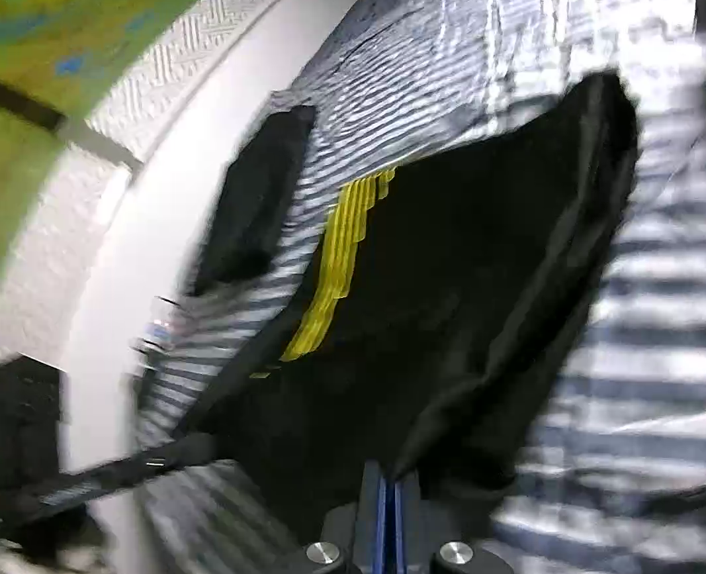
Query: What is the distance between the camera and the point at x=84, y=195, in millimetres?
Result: 634 mm
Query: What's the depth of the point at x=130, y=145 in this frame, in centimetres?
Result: 67.3 cm
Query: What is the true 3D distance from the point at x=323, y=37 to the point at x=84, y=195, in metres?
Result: 0.795 m
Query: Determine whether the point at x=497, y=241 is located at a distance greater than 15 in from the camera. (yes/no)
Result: no
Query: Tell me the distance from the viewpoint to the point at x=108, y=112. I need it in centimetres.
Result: 64.3 cm
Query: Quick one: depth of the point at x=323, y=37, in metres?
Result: 1.049 m
